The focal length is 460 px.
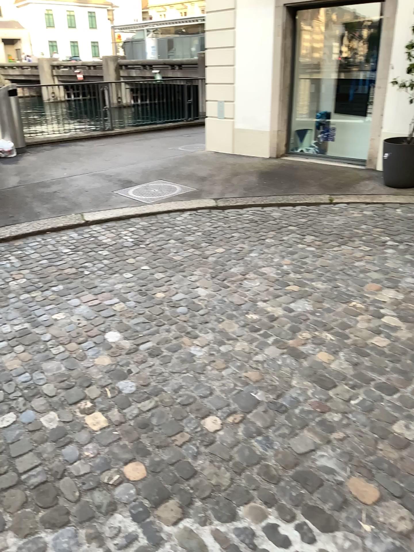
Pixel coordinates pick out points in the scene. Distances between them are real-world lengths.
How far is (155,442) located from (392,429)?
1.02 m

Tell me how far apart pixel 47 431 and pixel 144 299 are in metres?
1.34

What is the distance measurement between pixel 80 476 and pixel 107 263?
236 cm

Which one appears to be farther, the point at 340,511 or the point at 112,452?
the point at 112,452

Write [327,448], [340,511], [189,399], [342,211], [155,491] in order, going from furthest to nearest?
1. [342,211]
2. [189,399]
3. [327,448]
4. [155,491]
5. [340,511]

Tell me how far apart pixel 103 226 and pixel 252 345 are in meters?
2.86

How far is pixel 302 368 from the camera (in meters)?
2.41

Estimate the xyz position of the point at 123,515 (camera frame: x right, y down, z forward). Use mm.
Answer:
(-305, 864, 1651)

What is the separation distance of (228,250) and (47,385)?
2125 mm

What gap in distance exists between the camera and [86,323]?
300cm

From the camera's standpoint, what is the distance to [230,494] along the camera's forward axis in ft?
5.61

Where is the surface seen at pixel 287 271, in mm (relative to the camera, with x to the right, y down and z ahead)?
(614, -21, 3582)

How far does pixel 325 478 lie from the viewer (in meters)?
1.75

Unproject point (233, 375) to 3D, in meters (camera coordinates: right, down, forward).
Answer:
(0.13, 0.52, 2.39)

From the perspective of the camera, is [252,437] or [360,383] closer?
[252,437]

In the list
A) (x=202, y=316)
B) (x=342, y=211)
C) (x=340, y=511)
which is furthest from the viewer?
(x=342, y=211)

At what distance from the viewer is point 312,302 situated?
3.10 meters

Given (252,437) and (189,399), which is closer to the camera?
(252,437)

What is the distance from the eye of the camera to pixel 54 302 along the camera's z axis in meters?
3.33

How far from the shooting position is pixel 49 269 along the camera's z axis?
3.94 m

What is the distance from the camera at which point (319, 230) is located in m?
4.44

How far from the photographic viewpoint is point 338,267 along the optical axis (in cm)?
361

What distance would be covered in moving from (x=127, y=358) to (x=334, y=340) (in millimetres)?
1183
